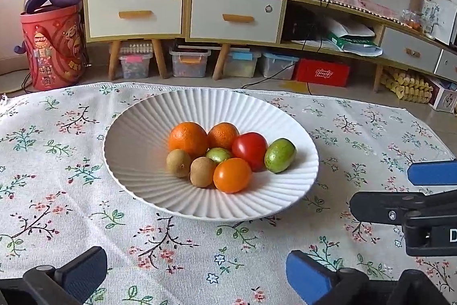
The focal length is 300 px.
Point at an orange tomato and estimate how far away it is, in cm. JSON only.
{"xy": [232, 174], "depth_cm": 25.8}
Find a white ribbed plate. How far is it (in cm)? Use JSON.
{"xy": [141, 132], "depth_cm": 31.2}
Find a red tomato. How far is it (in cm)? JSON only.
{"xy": [250, 148], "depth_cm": 28.2}
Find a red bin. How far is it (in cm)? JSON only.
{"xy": [54, 47], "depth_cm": 100.6}
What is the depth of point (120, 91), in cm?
40.5
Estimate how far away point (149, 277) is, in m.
0.22
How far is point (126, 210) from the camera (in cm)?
26.2
